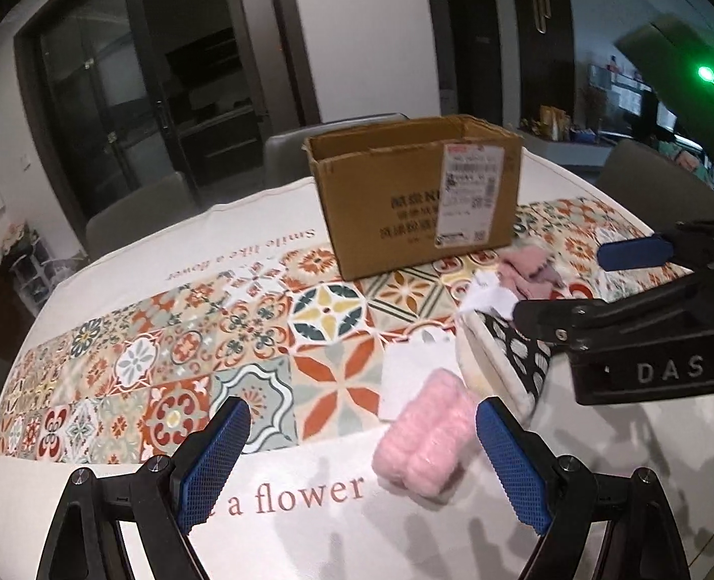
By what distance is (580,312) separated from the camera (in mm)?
86

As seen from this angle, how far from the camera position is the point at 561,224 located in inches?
15.98

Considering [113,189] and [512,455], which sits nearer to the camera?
[512,455]

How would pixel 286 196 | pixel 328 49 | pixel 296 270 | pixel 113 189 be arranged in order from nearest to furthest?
pixel 296 270 < pixel 286 196 < pixel 328 49 < pixel 113 189

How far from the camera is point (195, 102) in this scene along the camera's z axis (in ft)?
8.922

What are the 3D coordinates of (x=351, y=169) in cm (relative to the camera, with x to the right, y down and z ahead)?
(-0.6, -11.3, 27.7)

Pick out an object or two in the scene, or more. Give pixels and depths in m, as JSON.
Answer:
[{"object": "tabletop", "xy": [316, 543], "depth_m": 0.164}, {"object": "fluffy pink roll", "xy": [425, 450], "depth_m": 0.167}]

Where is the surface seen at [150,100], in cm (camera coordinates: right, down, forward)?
(-100.2, -95.5, 105.6)

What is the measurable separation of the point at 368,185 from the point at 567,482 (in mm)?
283

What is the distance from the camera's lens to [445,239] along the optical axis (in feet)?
1.145

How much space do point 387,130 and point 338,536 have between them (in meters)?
0.453

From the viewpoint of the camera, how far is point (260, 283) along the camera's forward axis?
39.9 centimetres

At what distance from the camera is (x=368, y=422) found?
0.235m

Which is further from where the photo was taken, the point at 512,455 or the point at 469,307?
the point at 469,307

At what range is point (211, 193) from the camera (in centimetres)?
278.8

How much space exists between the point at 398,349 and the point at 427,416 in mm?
105

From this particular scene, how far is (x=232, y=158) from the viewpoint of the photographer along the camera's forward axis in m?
2.903

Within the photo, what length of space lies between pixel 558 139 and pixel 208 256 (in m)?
2.532
